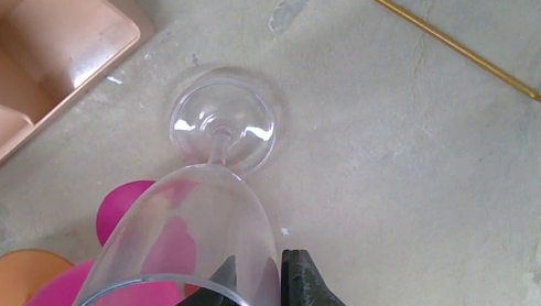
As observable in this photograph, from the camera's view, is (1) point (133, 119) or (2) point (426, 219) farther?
(2) point (426, 219)

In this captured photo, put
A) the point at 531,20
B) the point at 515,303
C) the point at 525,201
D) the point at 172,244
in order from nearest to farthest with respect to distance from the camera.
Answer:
the point at 172,244
the point at 531,20
the point at 525,201
the point at 515,303

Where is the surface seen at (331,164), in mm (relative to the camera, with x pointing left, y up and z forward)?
(-43, -8, 334)

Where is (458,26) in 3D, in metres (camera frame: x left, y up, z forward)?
(-0.124, 0.083, 0.308)

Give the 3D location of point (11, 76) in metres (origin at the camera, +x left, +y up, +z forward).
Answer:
(0.150, 0.044, 0.286)

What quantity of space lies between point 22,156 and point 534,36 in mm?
353

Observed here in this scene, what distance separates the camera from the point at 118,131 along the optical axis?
0.322 meters

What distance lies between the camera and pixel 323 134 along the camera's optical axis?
12.89 inches

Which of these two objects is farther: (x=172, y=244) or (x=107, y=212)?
(x=107, y=212)

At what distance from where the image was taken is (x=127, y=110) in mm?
318

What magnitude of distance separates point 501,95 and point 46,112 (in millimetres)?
298

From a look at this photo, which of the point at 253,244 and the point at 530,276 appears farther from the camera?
the point at 530,276

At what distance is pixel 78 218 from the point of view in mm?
341

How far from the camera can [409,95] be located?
0.321 meters

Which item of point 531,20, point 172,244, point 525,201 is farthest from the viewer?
point 525,201

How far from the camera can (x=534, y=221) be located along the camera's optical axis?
355mm

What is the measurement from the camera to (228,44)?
1.008 ft

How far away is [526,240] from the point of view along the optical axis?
36.0 cm

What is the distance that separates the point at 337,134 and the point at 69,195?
0.625 feet

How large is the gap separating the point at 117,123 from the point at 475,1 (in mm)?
247

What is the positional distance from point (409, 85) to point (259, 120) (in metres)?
0.104

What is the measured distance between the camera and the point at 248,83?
315 millimetres

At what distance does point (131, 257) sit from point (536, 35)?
0.305 m
